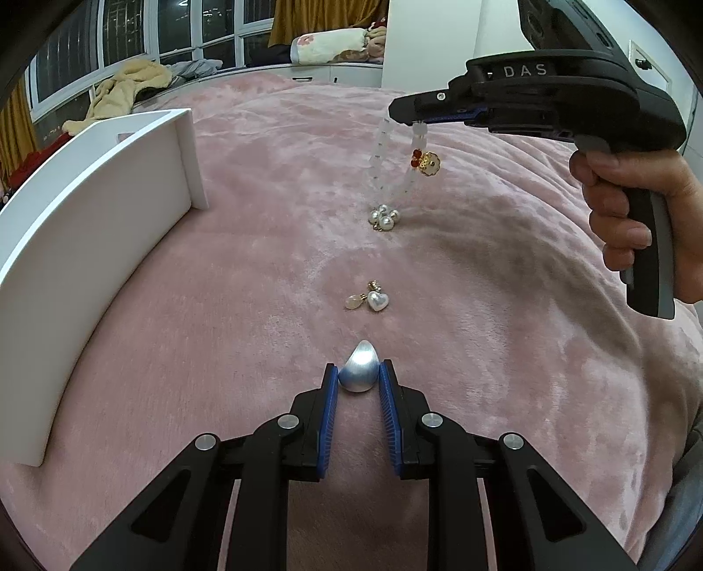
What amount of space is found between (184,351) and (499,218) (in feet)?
0.867

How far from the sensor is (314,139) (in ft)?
0.958

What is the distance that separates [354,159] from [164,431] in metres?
0.290

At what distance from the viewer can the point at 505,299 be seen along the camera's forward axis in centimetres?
15.8

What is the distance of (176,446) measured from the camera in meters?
0.101

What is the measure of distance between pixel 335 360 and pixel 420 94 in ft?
0.540

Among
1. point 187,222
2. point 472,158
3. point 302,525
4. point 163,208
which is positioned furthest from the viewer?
point 472,158

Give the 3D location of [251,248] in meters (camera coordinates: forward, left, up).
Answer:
(0.177, 0.072, 0.038)

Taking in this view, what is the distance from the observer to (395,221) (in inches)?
7.99

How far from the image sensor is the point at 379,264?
7.04 inches

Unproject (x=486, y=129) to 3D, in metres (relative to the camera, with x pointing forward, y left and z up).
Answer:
(0.380, -0.246, 0.322)

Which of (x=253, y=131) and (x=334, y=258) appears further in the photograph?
(x=253, y=131)

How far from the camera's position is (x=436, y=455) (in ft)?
0.202

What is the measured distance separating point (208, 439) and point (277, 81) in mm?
847

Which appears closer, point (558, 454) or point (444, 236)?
point (558, 454)

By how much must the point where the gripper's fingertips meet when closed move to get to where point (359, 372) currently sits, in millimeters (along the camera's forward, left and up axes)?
(-12, -2, 3)

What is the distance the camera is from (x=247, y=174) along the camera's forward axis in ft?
0.764

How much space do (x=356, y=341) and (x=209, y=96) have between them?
2.055 feet

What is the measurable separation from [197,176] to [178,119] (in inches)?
2.30

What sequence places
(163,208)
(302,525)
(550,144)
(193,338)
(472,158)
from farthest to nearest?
(550,144) → (472,158) → (163,208) → (193,338) → (302,525)

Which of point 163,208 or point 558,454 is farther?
point 163,208

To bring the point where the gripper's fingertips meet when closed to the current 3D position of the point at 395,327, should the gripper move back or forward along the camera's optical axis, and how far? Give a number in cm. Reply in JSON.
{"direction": "forward", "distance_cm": 2.0}

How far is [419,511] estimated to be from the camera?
9.3 centimetres

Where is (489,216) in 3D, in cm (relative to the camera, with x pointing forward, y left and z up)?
(21.2, -12.2, 7.8)

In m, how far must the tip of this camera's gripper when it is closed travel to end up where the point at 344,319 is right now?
0.034

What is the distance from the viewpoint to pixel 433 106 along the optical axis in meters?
0.122

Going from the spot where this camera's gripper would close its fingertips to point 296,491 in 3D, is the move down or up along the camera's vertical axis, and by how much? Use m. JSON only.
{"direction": "down", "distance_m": 0.051}
